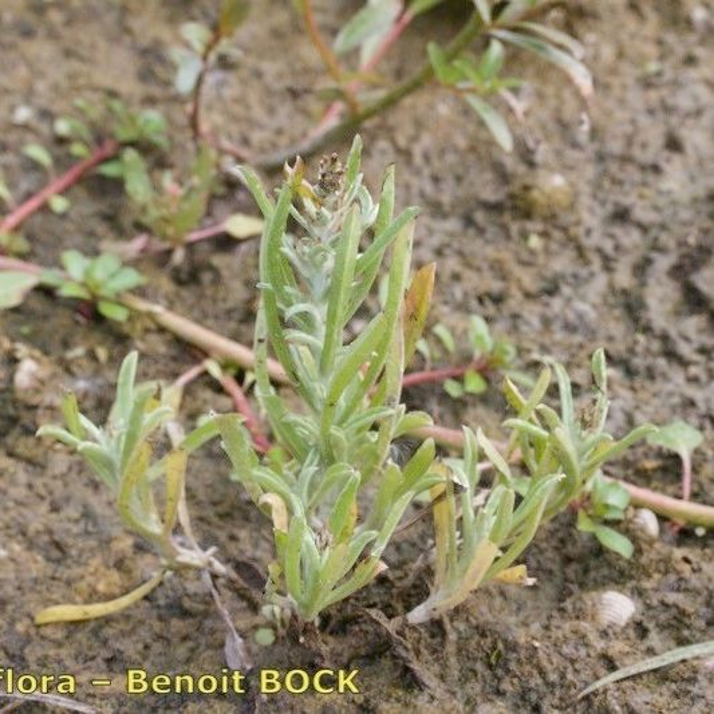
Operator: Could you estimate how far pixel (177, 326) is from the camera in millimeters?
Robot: Somewhere near 435 millimetres.
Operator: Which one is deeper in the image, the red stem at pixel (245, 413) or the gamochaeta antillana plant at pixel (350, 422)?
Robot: It would be the red stem.
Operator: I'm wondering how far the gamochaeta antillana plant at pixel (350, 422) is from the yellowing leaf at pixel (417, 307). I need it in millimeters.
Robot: approx 27 millimetres
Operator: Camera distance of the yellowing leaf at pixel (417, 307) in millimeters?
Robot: Estimated at 336 millimetres.
